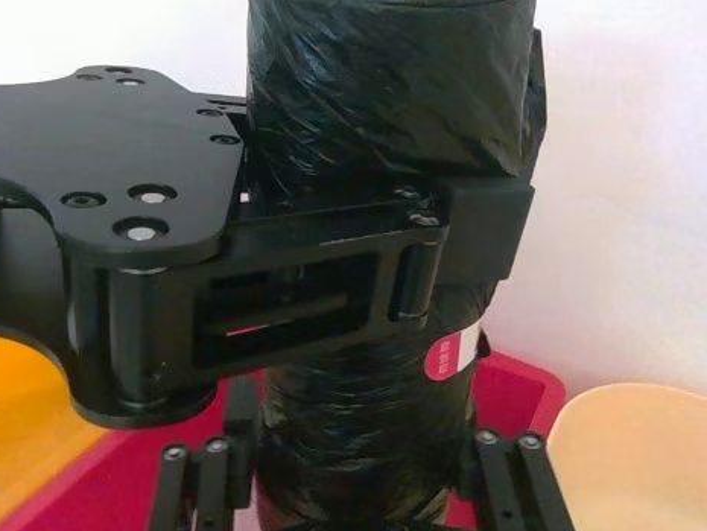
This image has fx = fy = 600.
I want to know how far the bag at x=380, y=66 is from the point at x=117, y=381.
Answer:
2 in
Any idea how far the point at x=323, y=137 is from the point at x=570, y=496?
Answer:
12 in
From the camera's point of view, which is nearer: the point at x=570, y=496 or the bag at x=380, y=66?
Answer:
the bag at x=380, y=66
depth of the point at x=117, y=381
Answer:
3 in
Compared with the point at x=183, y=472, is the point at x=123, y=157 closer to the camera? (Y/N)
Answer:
Y
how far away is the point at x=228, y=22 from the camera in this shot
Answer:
13 in
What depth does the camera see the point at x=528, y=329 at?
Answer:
13 in
